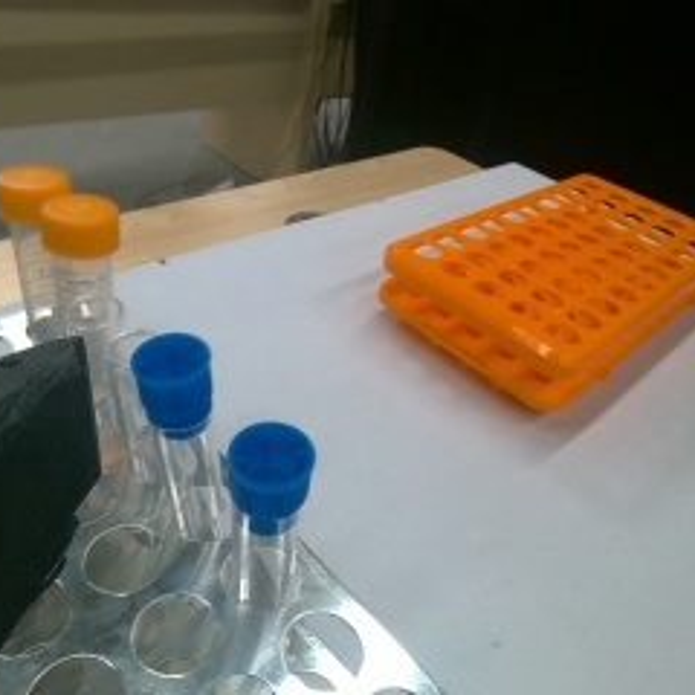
Input: If the robot grabbed the orange cap at x=30, y=183 when it meant to grab the blue cap at x=169, y=360, did it err to the right or left?
A. left
B. right
Output: A
Input: If an object sitting exactly at the photo's centre swapped places with the orange cap at x=30, y=183, which way would the orange cap at x=30, y=183 move, right or left?
A. left
B. right
Output: B
Input: Which side should I shove the blue cap at x=169, y=360 from, right or left, so it slides out of the frame across the closer side edge?
A. right
B. left
Output: A
Input: A scan reads the image's pixels row by row starting from the top. Which does it reach first, the blue cap at x=169, y=360 or the orange cap at x=30, y=183?
A. the orange cap
B. the blue cap
Output: A
